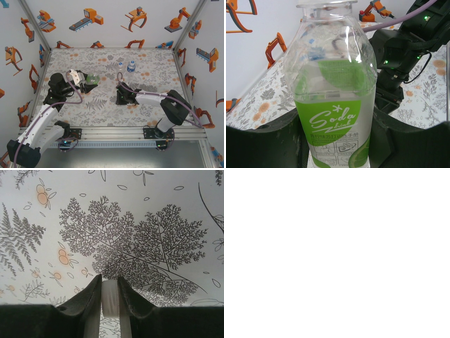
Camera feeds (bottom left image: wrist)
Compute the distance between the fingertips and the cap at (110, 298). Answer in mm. 19
